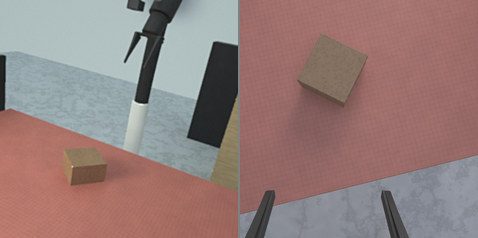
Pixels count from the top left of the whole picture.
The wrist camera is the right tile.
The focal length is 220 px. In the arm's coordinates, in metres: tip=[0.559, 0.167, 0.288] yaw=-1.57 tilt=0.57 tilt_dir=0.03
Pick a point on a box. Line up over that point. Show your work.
Box: at (332, 70)
Where the gripper would land: (333, 154)
Gap right in the picture: about -0.002 m
Gap up in the picture: about 0.147 m
Picture right, in the arm's axes = (cos(yaw), sin(yaw)) = (cos(-1.57), sin(-1.57)) = (0.001, -1.000)
Picture up, in the arm's axes = (-sin(yaw), cos(yaw)) = (1.000, 0.001)
Move = gap right * picture right + gap up * picture up = -0.002 * (0.001, -1.000) + 0.147 * (1.000, 0.001) = (0.147, 0.002) m
Goal = tip + move = (0.559, 0.167) + (0.147, 0.002) = (0.706, 0.169) m
Length of the move = sqrt(0.147^2 + 0.002^2) = 0.147 m
Lined up before the move (within 0.02 m)? 0.147 >= 0.02, so no
